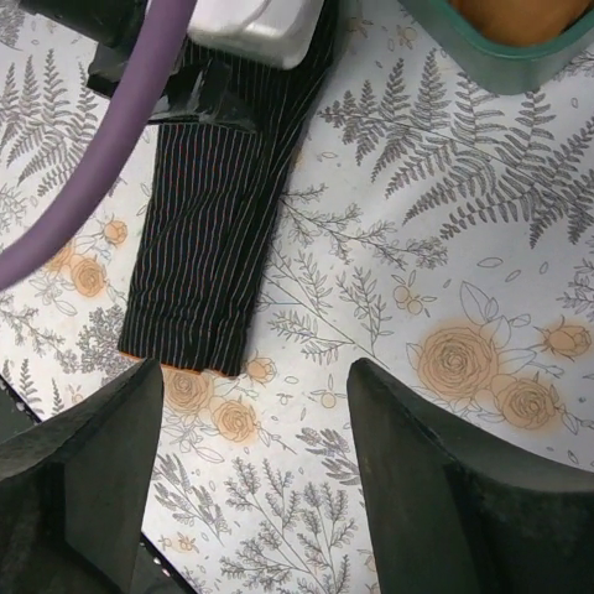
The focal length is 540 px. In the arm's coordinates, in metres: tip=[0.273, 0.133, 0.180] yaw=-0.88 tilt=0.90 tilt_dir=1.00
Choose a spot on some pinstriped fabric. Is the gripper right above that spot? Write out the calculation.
Pinstriped fabric: pixel (220, 167)
Where the gripper would land: (369, 324)
Error right in the picture ≈ -0.085 m
Error up in the picture ≈ 0.095 m
Picture right, in the arm's axes = (cos(yaw), sin(yaw)) = (cos(-0.88), sin(-0.88)) = (0.637, -0.771)
Picture up, in the arm's axes = (-sin(yaw), cos(yaw)) = (0.771, 0.637)
Move = error right * picture right + error up * picture up = -0.085 * (0.637, -0.771) + 0.095 * (0.771, 0.637) = (0.019, 0.126) m
Goal = tip + move = (0.273, 0.133) + (0.019, 0.126) = (0.292, 0.259) m
Distance to move = sqrt(0.019^2 + 0.126^2) = 0.127 m
Lined up (within 0.02 m)? 0.127 >= 0.02, so no
